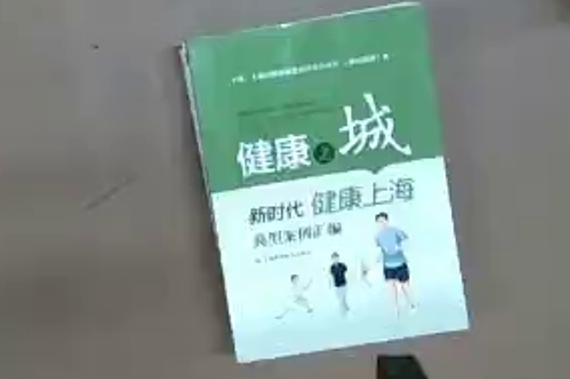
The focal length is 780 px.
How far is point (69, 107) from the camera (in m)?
0.598
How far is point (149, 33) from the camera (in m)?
0.600
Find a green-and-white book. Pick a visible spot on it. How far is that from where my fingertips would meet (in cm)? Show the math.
Where the fingertips would meet: at (154, 361), depth ≈ 15.6 cm
Green-and-white book: at (330, 179), depth ≈ 56.3 cm
Forward = object depth - fingertip depth = 56.3 - 15.6 = 40.7 cm
Right of the fingertips ≈ 10.5 cm
Down from the fingertips ≈ 1.0 cm
Straight-line distance = sqrt(forward^2 + right^2 + down^2) = sqrt(40.7^2 + 10.5^2 + 1.0^2) = 42.0 cm
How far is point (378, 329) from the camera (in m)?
0.568
